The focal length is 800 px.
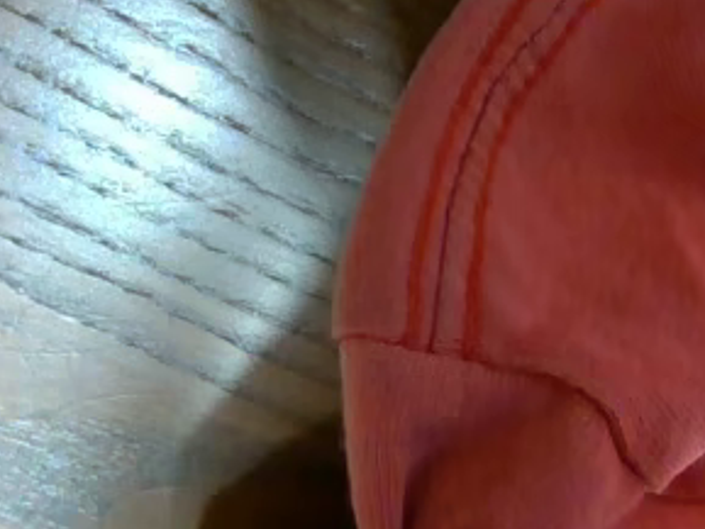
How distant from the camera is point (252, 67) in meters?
0.11

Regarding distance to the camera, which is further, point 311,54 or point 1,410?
point 1,410

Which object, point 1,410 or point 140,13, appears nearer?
point 140,13

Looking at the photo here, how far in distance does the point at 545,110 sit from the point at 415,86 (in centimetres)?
1.8

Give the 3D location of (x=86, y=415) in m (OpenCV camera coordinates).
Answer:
(-0.046, 0.026, 0.139)

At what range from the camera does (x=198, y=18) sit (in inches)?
4.07

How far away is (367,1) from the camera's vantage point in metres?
0.10

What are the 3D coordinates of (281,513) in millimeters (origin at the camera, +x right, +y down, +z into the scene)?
(-14, 49, 154)

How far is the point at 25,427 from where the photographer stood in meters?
0.14

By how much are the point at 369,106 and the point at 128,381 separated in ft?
0.21

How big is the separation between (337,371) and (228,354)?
18mm

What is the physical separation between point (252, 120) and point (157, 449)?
66 millimetres

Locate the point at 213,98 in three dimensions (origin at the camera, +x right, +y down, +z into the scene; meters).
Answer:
(-0.018, -0.022, 0.109)

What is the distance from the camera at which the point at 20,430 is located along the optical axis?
0.464 ft

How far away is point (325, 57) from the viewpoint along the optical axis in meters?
0.11

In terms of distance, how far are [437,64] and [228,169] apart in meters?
0.03

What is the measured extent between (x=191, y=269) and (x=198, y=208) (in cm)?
1.1

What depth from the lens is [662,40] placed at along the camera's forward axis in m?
0.10

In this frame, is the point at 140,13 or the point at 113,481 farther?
the point at 113,481

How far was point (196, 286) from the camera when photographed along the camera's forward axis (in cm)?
12.6

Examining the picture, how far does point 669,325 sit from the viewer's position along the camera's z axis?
0.385ft
